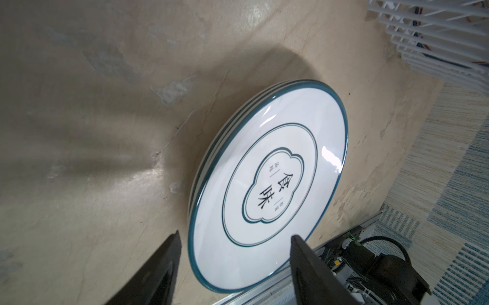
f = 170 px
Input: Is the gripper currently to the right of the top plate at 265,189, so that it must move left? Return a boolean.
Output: False
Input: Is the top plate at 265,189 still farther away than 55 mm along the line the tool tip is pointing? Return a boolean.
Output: True
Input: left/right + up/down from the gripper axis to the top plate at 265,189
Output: 29 mm to the right, 26 mm down
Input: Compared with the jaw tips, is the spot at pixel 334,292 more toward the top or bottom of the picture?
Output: Bottom
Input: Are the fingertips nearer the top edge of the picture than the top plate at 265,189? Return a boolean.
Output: False
